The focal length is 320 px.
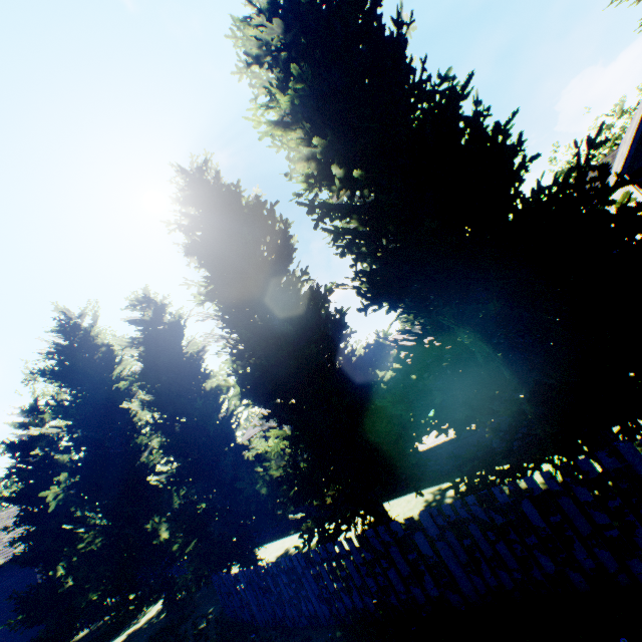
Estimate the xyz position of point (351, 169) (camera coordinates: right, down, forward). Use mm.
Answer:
(531, -2637, 5570)

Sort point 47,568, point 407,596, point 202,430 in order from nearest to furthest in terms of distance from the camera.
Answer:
point 407,596 → point 202,430 → point 47,568

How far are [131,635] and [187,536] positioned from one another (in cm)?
684

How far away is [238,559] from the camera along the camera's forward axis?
9.24 metres

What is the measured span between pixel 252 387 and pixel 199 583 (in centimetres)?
662

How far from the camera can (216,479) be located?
9.84 m

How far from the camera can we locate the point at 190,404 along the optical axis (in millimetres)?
10367

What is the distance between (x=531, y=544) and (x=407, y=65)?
7.76m

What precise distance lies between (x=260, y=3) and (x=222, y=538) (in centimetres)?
1412

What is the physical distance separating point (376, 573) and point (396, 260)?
5.04 meters

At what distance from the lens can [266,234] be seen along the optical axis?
906 centimetres

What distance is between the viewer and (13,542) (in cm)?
1514

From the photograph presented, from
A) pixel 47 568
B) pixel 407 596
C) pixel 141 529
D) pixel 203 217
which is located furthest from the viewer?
pixel 47 568

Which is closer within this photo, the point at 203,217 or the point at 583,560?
the point at 583,560

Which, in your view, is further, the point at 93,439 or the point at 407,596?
the point at 93,439

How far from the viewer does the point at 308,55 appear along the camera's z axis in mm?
6512

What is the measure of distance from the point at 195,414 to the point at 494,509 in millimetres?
8787

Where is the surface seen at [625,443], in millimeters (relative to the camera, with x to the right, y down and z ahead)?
(3077, 1242, 3244)

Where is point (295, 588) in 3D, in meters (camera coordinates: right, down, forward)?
(-0.48, 5.01, 6.02)

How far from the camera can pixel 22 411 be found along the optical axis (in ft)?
58.4

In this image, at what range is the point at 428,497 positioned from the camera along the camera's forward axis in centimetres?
845

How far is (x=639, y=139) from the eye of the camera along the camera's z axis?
2152 cm

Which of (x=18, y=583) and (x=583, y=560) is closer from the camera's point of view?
(x=583, y=560)
